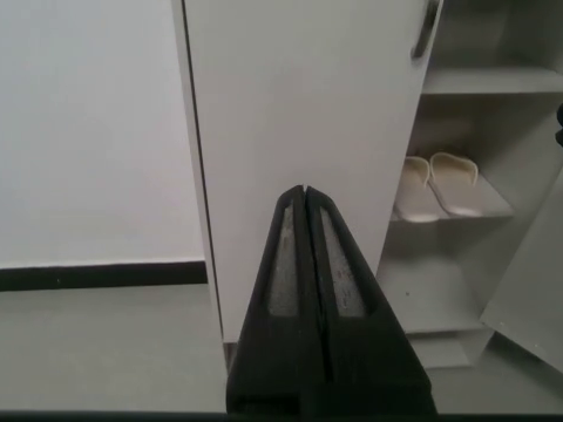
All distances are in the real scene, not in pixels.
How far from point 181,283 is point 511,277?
61.3 cm

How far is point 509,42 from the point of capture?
57.8 centimetres

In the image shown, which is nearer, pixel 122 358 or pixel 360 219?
pixel 360 219

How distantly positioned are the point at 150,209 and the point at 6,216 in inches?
10.51

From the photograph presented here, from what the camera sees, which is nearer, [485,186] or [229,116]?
[229,116]

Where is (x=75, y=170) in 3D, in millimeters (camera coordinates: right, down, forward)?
(-359, -70, 662)

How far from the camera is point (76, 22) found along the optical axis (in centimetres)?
53.3

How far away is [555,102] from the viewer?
490 mm

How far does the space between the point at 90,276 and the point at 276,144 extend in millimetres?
593

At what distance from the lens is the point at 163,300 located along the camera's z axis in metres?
0.801

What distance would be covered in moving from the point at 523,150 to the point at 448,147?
158mm

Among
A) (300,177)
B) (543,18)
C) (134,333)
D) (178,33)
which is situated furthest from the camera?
(134,333)

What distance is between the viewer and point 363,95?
0.373m

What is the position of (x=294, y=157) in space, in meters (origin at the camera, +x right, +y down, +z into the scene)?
(0.014, -0.056, 0.404)

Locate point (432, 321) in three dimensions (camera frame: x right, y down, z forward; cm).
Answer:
(25.4, 18.7, 65.1)

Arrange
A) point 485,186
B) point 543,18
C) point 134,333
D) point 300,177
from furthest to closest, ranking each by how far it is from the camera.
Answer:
1. point 134,333
2. point 485,186
3. point 543,18
4. point 300,177

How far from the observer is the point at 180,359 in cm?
71.3

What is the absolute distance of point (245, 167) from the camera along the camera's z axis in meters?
0.403

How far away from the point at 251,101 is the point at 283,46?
0.056m

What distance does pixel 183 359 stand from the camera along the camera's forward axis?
713mm

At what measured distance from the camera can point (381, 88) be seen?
1.219 ft

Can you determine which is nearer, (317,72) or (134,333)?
(317,72)

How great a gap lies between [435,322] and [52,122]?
0.711 metres
